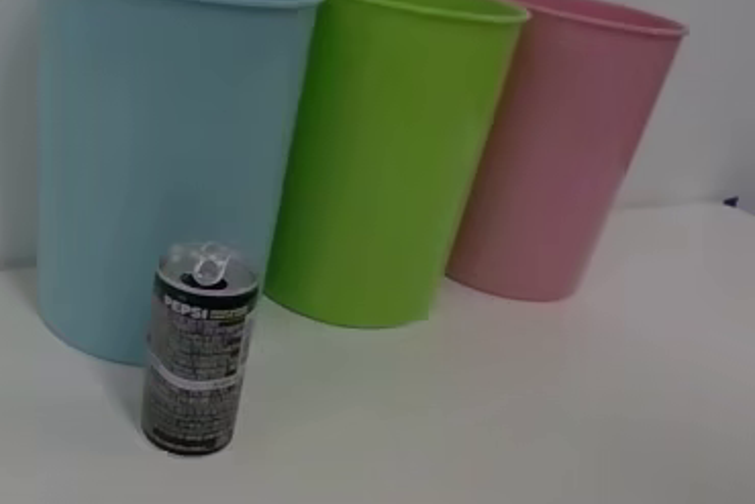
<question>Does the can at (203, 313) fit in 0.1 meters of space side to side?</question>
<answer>yes</answer>
